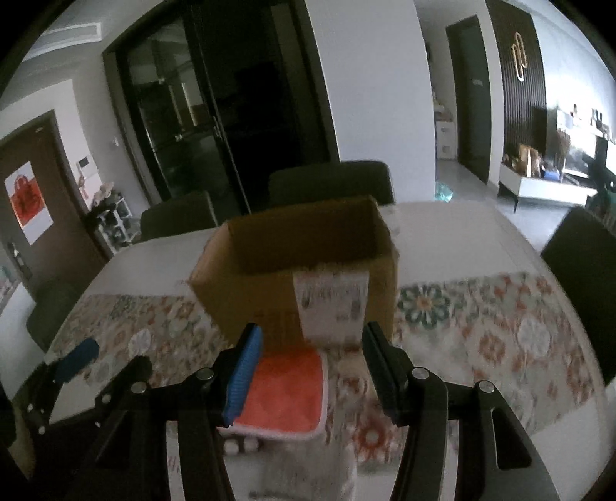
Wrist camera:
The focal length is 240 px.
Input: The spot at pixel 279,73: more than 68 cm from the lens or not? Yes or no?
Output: yes
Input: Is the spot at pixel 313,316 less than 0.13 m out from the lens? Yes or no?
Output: no
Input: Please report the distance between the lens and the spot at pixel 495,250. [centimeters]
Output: approx. 39.3 cm
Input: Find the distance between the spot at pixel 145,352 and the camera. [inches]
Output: approx. 14.7 in
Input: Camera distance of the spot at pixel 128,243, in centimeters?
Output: approx. 167.2 cm
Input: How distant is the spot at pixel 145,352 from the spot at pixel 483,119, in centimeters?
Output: approx. 343.1 cm
